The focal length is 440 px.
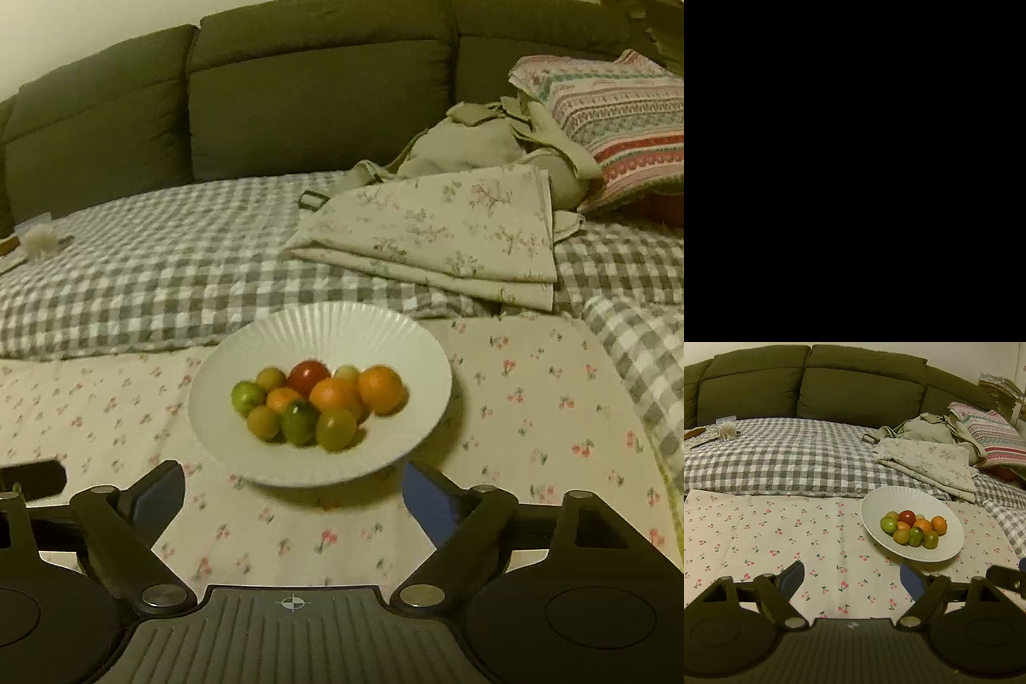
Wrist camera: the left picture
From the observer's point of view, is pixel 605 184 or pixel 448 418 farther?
pixel 605 184

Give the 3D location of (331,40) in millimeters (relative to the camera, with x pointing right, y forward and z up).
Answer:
(-4, 755, 619)

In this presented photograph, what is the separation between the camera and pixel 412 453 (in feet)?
1.07

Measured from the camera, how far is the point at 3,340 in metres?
0.48

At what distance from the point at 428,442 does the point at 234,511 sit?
0.16 meters

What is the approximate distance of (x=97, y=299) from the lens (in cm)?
48.5

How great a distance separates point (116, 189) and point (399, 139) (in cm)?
63.8

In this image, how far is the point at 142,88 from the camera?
0.83 m

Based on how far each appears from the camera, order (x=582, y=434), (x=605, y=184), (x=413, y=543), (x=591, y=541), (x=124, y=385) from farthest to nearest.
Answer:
(x=605, y=184)
(x=124, y=385)
(x=582, y=434)
(x=413, y=543)
(x=591, y=541)

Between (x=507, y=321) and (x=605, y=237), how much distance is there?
217mm

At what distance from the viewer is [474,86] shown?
76.1 cm

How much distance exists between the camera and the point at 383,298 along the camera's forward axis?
1.467 feet

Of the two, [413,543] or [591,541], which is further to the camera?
[413,543]

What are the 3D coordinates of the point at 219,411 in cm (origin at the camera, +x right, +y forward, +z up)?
(-10.0, 34.8, -5.6)

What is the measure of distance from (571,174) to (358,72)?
49.4 centimetres

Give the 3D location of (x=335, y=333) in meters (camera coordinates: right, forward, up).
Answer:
(-0.006, 0.419, 0.009)

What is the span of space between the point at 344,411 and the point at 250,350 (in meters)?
0.13

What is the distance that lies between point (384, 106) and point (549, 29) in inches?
17.35

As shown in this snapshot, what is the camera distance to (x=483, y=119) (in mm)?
667

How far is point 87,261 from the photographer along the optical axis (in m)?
0.55

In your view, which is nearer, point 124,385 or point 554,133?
point 124,385

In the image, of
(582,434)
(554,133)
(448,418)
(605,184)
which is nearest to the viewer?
(582,434)

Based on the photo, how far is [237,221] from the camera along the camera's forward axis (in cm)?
62.7
